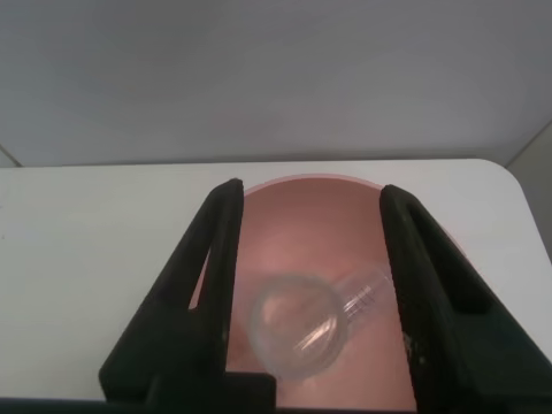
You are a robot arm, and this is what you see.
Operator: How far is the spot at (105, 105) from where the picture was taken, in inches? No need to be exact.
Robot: 9
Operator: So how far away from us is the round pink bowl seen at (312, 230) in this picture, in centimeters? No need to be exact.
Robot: 23
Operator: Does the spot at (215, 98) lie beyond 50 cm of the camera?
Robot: No
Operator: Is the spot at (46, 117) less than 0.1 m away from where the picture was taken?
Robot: No
